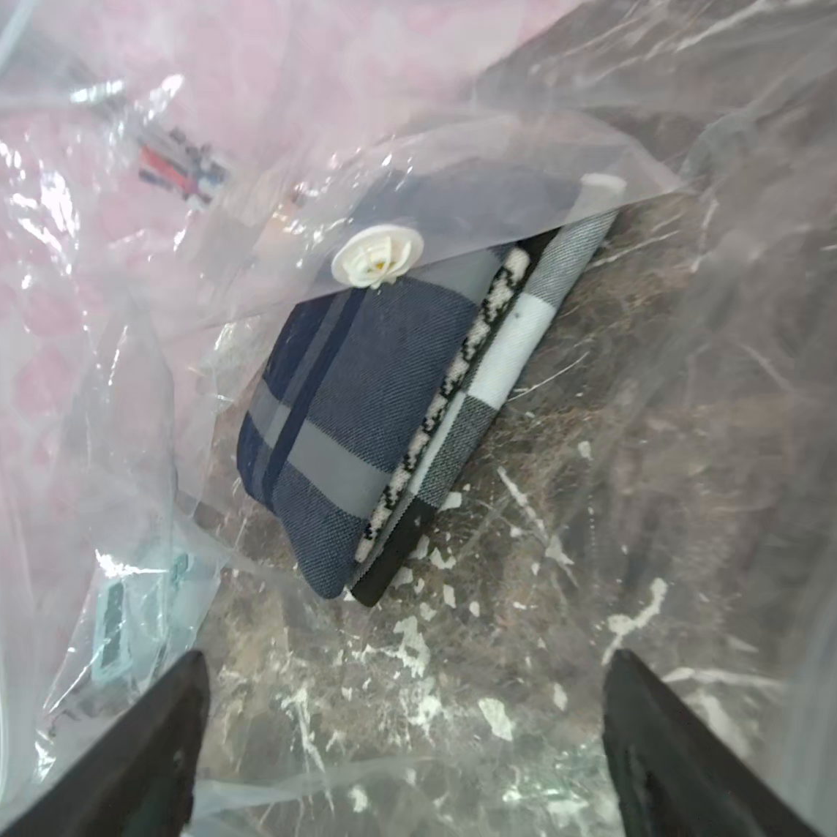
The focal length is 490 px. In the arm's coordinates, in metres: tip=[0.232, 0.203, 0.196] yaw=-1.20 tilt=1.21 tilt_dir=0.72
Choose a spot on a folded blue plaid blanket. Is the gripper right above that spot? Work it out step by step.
Folded blue plaid blanket: pixel (373, 416)
Going straight down, the gripper lands at: (697, 729)
Error right in the picture: about -0.120 m
Error up in the picture: about 0.158 m
Picture right, in the arm's axes = (cos(yaw), sin(yaw)) = (cos(-1.20), sin(-1.20)) = (0.362, -0.932)
Picture up, in the arm's axes = (-sin(yaw), cos(yaw)) = (0.932, 0.362)
Move = error right * picture right + error up * picture up = -0.120 * (0.362, -0.932) + 0.158 * (0.932, 0.362) = (0.104, 0.169) m
Target = tip + move = (0.232, 0.203) + (0.104, 0.169) = (0.336, 0.372) m
Length of the move = sqrt(0.104^2 + 0.169^2) = 0.198 m
Lined up (within 0.02 m)? 0.198 >= 0.02, so no
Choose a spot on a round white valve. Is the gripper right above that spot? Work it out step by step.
Round white valve: pixel (378, 258)
Going straight down, the gripper lands at: (697, 729)
Error right in the picture: about -0.070 m
Error up in the picture: about 0.216 m
Picture right, in the arm's axes = (cos(yaw), sin(yaw)) = (cos(-1.20), sin(-1.20)) = (0.362, -0.932)
Picture up, in the arm's axes = (-sin(yaw), cos(yaw)) = (0.932, 0.362)
Move = error right * picture right + error up * picture up = -0.070 * (0.362, -0.932) + 0.216 * (0.932, 0.362) = (0.176, 0.143) m
Target = tip + move = (0.232, 0.203) + (0.176, 0.143) = (0.408, 0.346) m
Length of the move = sqrt(0.176^2 + 0.143^2) = 0.227 m
Lined up (within 0.02 m)? 0.227 >= 0.02, so no
